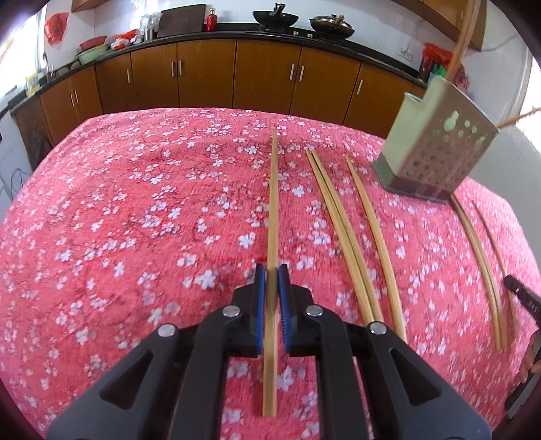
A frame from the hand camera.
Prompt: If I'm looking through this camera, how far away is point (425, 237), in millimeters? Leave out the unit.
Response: 169

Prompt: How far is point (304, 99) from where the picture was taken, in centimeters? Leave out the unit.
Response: 116.2

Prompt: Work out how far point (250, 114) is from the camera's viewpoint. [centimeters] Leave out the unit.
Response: 27.6

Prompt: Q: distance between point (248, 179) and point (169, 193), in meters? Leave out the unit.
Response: 0.071

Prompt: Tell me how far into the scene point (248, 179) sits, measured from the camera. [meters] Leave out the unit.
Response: 0.184

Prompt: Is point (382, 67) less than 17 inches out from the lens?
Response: no

